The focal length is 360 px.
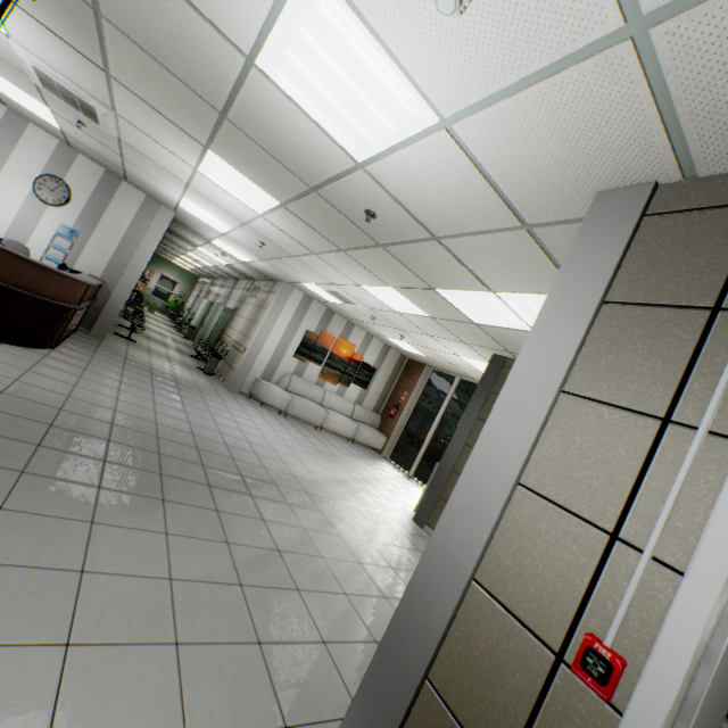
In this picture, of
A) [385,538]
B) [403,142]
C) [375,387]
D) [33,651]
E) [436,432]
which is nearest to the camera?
[33,651]

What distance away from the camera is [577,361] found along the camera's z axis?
5.90ft

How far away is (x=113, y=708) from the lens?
1.54m

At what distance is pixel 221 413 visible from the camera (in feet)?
23.0

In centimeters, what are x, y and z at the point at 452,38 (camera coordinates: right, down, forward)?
(40, -149, 167)

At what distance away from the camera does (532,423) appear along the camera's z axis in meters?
1.80

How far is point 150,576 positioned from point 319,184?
140 inches

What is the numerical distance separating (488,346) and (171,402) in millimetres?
5481

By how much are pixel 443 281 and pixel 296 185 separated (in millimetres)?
2010

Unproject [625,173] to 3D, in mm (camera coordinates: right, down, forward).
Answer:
(1359, -992, 1895)

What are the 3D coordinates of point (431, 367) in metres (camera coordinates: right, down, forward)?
(2.16, 0.13, 11.59)

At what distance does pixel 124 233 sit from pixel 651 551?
9.75 m

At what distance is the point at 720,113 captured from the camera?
1441 millimetres

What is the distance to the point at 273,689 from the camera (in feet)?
6.49

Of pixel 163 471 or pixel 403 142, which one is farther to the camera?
pixel 163 471

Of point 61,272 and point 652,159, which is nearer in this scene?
point 652,159

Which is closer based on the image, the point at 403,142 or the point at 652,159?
the point at 652,159

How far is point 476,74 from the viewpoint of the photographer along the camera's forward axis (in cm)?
178

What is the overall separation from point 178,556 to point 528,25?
3591 millimetres

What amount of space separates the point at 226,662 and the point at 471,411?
5.21m

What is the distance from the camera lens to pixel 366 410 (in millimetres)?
12031

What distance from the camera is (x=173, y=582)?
2.36m

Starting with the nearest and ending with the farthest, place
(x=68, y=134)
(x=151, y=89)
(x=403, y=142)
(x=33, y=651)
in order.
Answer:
(x=33, y=651) → (x=403, y=142) → (x=151, y=89) → (x=68, y=134)
